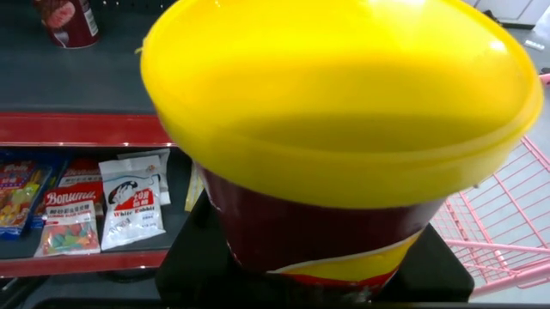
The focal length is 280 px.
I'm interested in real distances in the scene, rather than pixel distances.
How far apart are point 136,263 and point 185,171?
0.850 ft

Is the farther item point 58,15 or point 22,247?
point 22,247

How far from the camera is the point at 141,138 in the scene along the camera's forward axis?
13.66 inches

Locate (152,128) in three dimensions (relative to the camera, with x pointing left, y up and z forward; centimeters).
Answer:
(14.6, 3.2, 34.3)

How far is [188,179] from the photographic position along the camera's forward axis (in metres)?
0.77

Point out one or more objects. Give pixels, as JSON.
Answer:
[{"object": "red can", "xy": [345, 232]}]

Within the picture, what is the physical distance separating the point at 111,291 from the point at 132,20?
0.87 meters

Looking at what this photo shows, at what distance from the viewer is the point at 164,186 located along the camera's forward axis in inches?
28.60

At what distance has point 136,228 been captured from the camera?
65.5 cm

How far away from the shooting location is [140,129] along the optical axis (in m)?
0.34

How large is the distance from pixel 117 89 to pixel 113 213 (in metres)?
0.41

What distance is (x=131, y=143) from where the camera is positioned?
13.71 inches

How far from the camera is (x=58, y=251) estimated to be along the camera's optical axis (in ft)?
2.03

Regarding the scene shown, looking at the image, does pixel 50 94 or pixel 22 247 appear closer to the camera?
pixel 50 94

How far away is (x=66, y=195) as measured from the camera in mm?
665

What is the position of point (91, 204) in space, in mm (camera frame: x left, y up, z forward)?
(420, -119, 651)

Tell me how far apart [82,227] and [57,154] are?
246 millimetres

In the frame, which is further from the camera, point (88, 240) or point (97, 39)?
point (88, 240)
